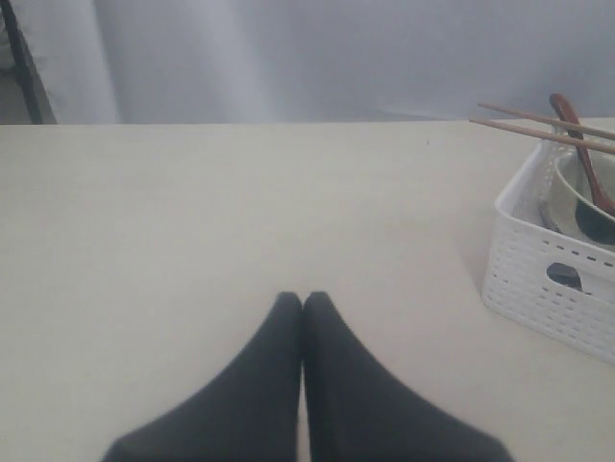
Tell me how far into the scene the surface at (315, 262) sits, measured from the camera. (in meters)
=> Around 0.421 meters.
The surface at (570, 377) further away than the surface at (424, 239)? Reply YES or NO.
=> NO
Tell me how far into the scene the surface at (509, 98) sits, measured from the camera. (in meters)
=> Roughly 0.760 meters from the viewpoint.
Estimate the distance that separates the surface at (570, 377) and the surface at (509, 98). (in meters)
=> That's roughly 0.545 meters.
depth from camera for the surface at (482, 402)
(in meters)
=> Roughly 0.307 meters.
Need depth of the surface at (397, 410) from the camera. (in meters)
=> It's about 0.064 meters away.
